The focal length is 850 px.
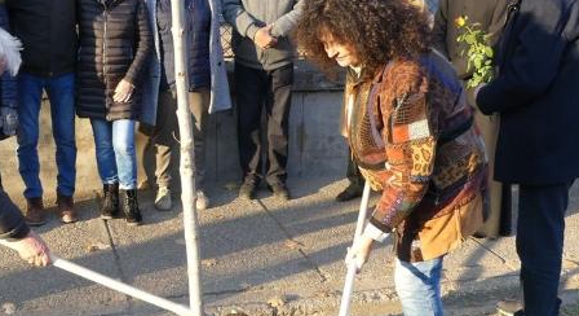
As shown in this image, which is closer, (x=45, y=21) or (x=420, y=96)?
(x=420, y=96)

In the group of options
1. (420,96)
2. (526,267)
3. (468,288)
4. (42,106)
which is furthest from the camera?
(42,106)

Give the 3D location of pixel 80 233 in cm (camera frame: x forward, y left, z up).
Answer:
(565, 141, -51)

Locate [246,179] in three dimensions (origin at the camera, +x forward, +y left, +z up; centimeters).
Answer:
(649, 33, -16)

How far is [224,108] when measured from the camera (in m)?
6.17

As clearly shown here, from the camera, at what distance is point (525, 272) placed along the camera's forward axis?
4194 mm

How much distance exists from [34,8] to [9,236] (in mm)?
2593

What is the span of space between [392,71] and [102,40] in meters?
3.07

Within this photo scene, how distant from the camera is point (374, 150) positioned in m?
3.20

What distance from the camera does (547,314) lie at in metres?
4.22

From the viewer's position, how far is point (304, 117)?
6.99 metres

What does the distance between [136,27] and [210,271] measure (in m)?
1.75

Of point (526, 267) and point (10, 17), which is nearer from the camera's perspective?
point (526, 267)

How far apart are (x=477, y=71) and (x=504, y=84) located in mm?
851

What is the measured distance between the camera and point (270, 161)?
650cm

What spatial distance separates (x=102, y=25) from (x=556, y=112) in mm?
2999

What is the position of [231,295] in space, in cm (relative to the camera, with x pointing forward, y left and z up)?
(482, 33, -78)

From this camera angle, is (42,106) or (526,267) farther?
(42,106)

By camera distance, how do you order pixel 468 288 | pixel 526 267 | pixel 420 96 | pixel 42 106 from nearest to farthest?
1. pixel 420 96
2. pixel 526 267
3. pixel 468 288
4. pixel 42 106

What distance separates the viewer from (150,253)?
17.6ft

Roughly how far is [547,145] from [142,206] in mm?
3182

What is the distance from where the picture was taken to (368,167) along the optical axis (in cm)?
327

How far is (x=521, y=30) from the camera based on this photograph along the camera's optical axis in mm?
3926
